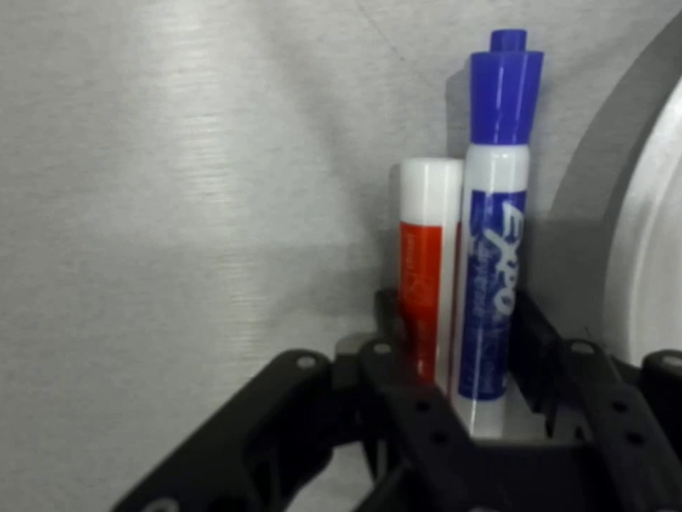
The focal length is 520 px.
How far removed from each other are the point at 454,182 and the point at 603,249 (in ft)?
0.186

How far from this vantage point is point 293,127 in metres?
0.160

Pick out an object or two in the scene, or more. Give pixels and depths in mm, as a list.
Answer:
- red marker [420,284]: 150 mm
- blue marker [491,262]: 142 mm

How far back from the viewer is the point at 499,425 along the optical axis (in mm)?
159

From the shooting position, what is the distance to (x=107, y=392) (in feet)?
0.647

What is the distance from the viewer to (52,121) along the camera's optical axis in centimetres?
16.8

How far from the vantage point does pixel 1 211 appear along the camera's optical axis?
0.589ft

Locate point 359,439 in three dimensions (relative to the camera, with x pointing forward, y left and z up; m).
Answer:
(0.123, -0.004, -0.043)

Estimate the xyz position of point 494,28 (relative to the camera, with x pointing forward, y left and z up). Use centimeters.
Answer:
(14.6, -4.3, 6.4)

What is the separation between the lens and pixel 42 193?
0.577 ft

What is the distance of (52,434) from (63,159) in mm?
109

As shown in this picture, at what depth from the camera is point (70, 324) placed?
19.0cm

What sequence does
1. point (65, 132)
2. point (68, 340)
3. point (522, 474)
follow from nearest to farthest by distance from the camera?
1. point (522, 474)
2. point (65, 132)
3. point (68, 340)

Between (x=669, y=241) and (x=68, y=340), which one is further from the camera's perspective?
(x=68, y=340)

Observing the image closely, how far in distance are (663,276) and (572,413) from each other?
0.248 feet

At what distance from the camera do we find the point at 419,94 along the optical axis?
0.153 metres

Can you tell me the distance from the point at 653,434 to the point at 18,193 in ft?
0.627

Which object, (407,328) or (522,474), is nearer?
(522,474)
